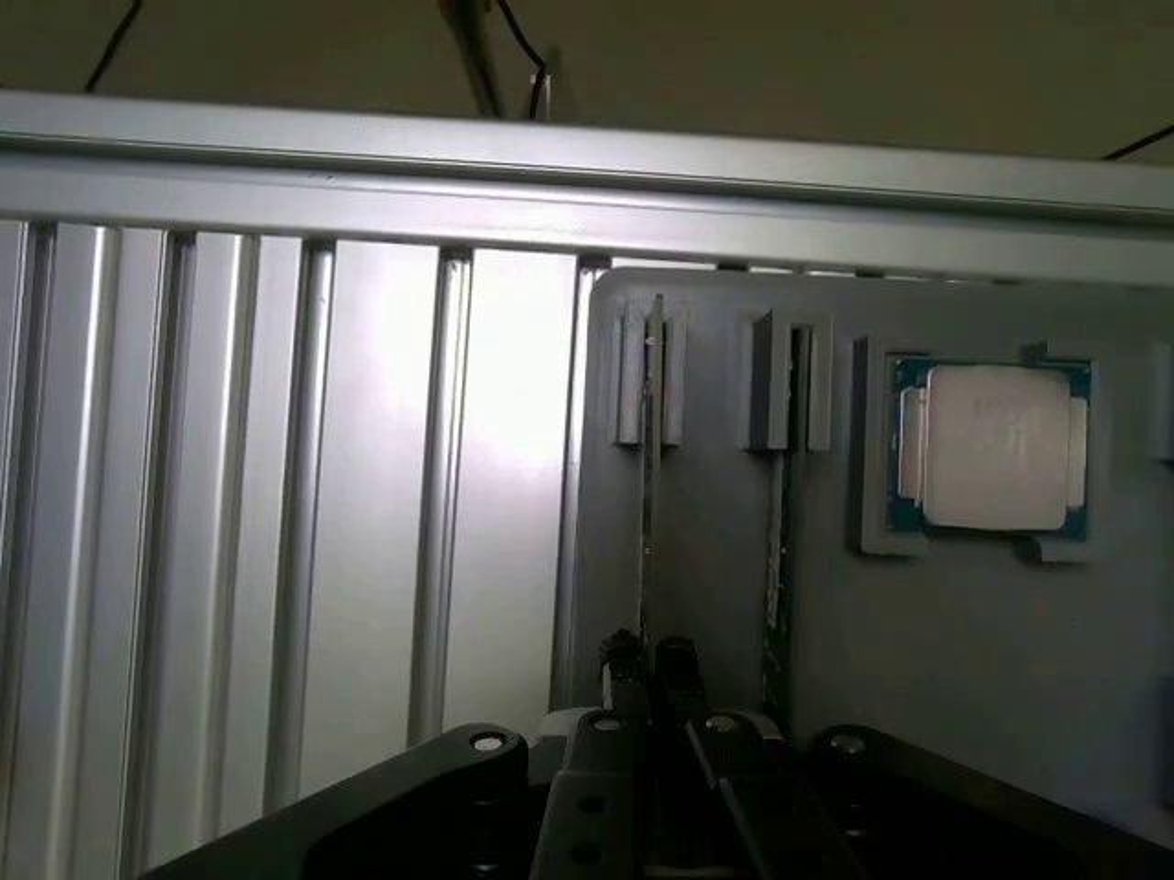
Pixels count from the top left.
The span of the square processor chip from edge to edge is 50mm.
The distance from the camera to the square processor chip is 181mm.
